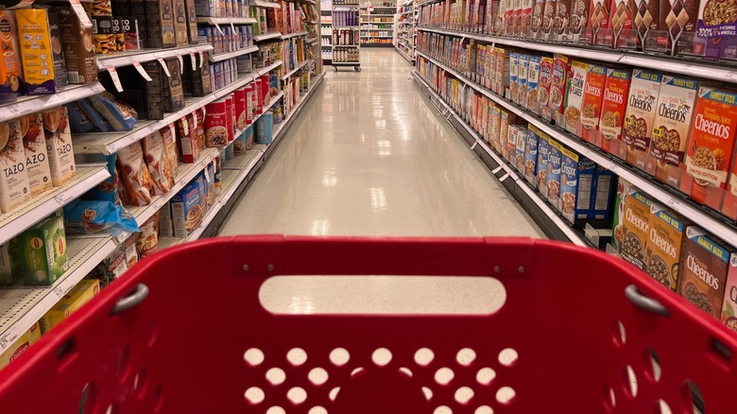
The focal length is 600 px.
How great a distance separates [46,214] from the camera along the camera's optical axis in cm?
178

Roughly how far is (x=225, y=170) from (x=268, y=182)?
521 mm

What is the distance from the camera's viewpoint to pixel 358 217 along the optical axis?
13.6 ft

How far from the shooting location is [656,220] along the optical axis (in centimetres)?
239

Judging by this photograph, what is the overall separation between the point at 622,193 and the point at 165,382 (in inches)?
89.8

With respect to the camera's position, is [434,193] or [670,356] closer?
[670,356]

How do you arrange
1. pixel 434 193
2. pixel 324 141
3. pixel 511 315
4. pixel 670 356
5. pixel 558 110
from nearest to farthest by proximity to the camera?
1. pixel 670 356
2. pixel 511 315
3. pixel 558 110
4. pixel 434 193
5. pixel 324 141

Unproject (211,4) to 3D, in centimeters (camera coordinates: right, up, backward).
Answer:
(-101, 130, -384)

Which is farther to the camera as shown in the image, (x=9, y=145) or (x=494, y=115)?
(x=494, y=115)

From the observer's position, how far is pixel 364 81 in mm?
13477

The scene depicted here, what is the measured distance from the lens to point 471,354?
8.36 feet

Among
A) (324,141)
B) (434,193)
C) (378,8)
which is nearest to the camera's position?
(434,193)

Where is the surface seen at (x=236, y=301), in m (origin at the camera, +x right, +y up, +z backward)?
(-0.25, -0.18, -1.14)

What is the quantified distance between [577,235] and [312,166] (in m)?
3.04

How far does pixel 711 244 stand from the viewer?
202cm

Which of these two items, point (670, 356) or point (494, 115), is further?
point (494, 115)

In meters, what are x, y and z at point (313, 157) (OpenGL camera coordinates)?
(-0.56, 0.50, -6.06)

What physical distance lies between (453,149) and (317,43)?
6844 millimetres

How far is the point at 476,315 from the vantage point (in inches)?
44.5

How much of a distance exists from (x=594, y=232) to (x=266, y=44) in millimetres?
4282

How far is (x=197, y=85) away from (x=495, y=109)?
104 inches

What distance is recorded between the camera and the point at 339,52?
1594 cm

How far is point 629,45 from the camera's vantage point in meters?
2.58
